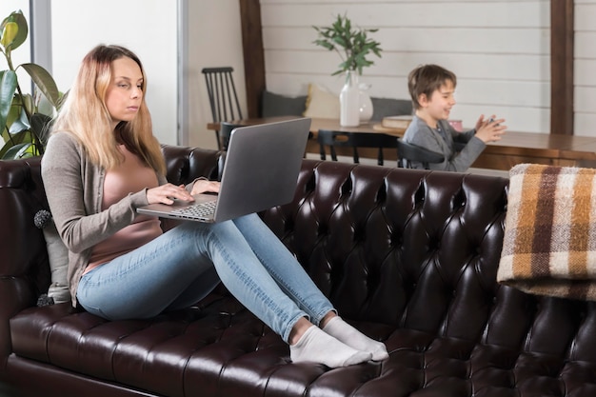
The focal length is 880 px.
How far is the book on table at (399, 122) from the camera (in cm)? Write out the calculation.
Endpoints: (381, 122), (410, 122)
Physical size ≈ 15.4 cm
Size in pixels = 410 - 381 = 29 px
Depth = focal length · physical size / size in pixels = 880 · 15.4 / 29 = 467.3 cm
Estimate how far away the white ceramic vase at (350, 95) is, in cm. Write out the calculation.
Endpoints: (349, 70), (349, 127)
Physical size ≈ 33.8 cm
Size in pixels = 127 - 70 = 57 px
Depth = focal length · physical size / size in pixels = 880 · 33.8 / 57 = 521.8 cm
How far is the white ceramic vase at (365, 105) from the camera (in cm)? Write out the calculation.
Endpoints: (365, 83), (366, 122)
Physical size ≈ 23.5 cm
Size in pixels = √((366 - 365)² + (122 - 83)²) = 39 px
Depth = focal length · physical size / size in pixels = 880 · 23.5 / 39 = 530.3 cm
